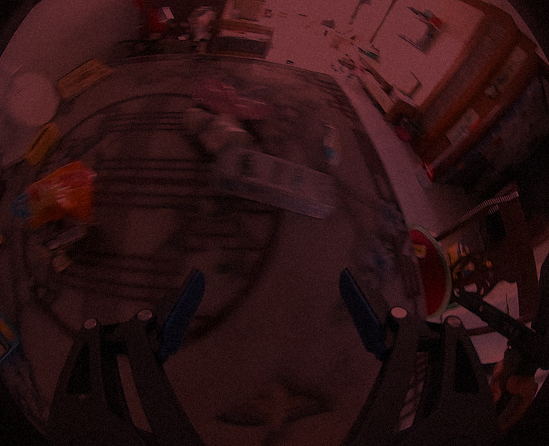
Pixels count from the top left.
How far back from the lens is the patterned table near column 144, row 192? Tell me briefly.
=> Around 230 millimeters.
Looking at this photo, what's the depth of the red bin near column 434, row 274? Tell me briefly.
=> That's 448 millimeters.
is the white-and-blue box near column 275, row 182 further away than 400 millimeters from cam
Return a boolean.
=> False
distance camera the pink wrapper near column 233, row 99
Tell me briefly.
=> It's 297 millimeters away.
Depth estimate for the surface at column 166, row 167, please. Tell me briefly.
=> 254 millimeters from the camera.
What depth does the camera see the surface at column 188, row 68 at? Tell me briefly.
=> About 386 millimeters from the camera.
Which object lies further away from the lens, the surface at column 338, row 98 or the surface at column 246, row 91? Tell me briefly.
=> The surface at column 338, row 98 is further.
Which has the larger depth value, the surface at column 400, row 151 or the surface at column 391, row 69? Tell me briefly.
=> It's the surface at column 391, row 69.
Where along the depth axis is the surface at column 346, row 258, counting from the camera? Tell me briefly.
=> I'd say 261 millimeters.
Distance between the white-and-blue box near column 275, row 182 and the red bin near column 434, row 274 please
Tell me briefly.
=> Estimated: 538 millimeters.
